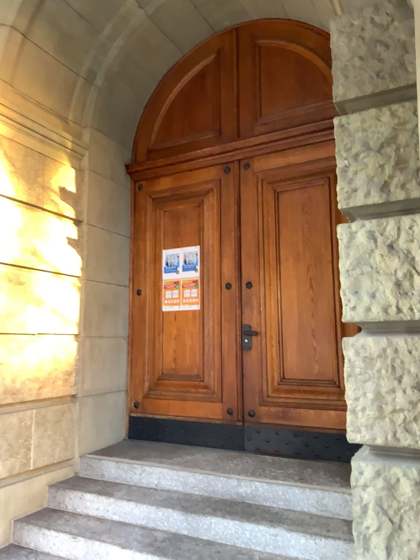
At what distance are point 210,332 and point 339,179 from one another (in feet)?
7.75

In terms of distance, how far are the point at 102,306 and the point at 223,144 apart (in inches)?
74.2

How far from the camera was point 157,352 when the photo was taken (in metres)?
4.43

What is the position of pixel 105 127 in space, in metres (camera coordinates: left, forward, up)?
(1.02, 4.57, 1.45)

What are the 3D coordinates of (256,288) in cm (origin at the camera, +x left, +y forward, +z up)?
(-41, 405, -13)

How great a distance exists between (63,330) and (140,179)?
70.0 inches

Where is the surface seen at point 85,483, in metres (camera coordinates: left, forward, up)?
(0.96, 3.61, -1.63)

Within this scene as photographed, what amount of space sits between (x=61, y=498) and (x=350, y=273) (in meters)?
2.75

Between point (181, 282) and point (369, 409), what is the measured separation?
2671mm

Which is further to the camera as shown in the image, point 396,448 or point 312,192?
point 312,192

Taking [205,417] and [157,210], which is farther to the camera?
[157,210]

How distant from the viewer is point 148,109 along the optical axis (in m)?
4.86

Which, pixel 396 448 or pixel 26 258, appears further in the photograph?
pixel 26 258

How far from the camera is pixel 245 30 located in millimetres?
4430

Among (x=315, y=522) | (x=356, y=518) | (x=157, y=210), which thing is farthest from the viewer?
(x=157, y=210)

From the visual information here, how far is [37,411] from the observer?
355 cm

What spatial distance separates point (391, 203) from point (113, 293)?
9.95 feet

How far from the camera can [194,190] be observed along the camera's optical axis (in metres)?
4.48

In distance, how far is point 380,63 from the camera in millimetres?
2100

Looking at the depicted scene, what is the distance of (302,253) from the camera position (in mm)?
3891

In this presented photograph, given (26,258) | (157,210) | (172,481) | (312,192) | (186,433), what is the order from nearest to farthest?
(172,481), (26,258), (312,192), (186,433), (157,210)

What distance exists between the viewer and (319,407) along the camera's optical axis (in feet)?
12.0

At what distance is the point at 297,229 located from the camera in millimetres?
3936
